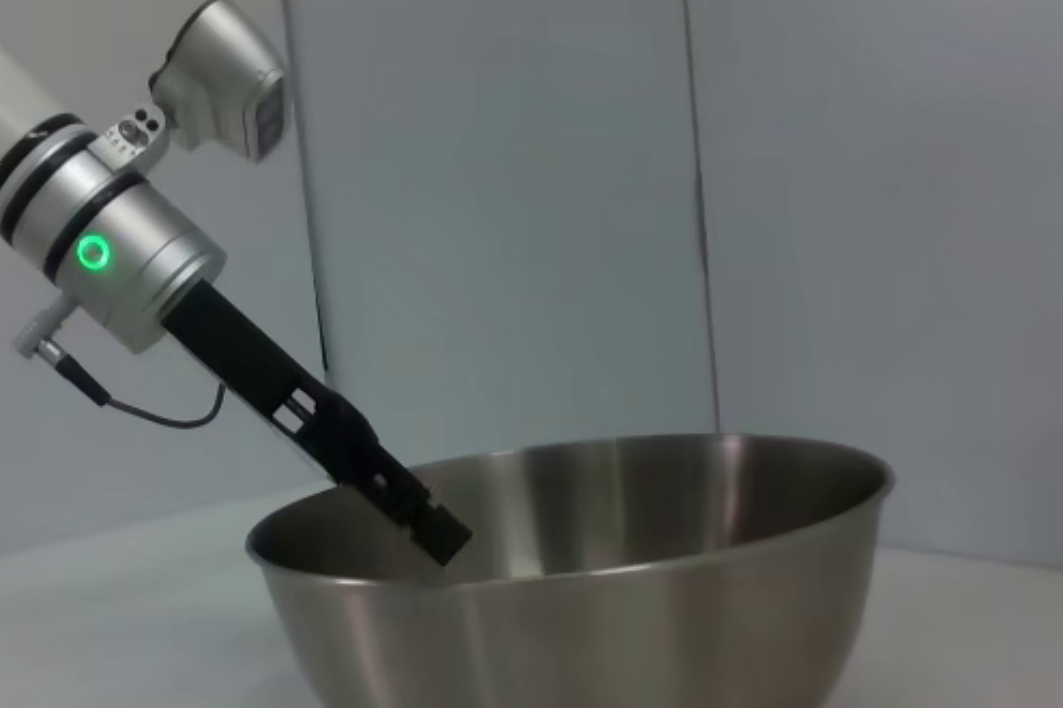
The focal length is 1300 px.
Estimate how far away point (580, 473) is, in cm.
54.2
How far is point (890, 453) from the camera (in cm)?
66.3
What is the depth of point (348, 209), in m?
0.974
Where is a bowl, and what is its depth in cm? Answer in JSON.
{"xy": [641, 629], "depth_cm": 36.6}
